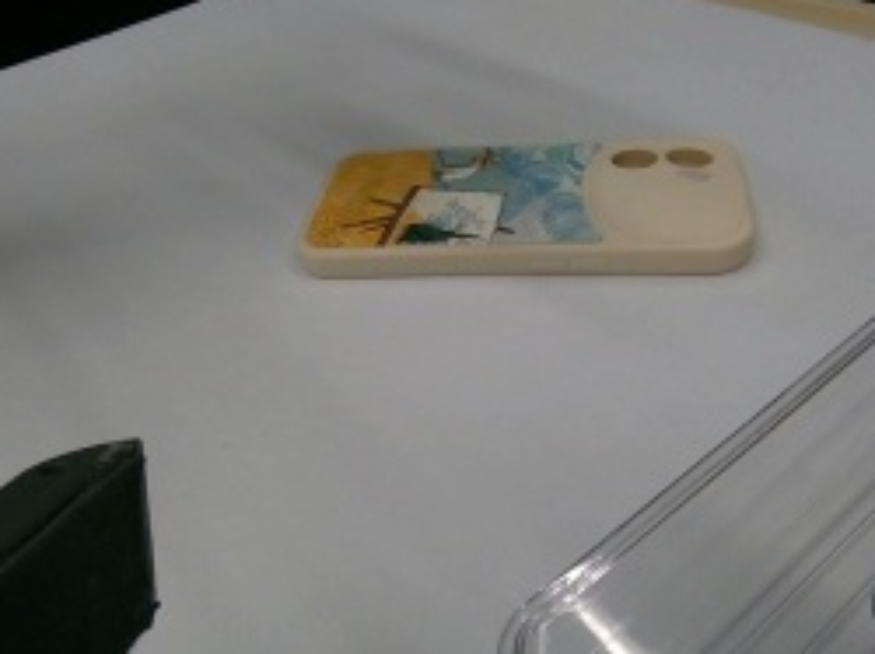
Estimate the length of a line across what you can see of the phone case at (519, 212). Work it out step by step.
Actual size ≈ 16.6 cm
Edges: (308, 222), (752, 202)
Apparent size = √((752 - 308)² + (222 - 202)²) = 444 px
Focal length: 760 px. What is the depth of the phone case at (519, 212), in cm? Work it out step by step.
Depth = focal length · actual size / apparent size = 760 · 16.6 / 444 = 28.4 cm
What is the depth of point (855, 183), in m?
0.282
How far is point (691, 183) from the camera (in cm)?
28.3
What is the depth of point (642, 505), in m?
0.201
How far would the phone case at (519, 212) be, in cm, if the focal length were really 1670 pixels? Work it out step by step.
Depth = focal length · actual size / apparent size = 1670 · 16.6 / 444 = 62.4 cm
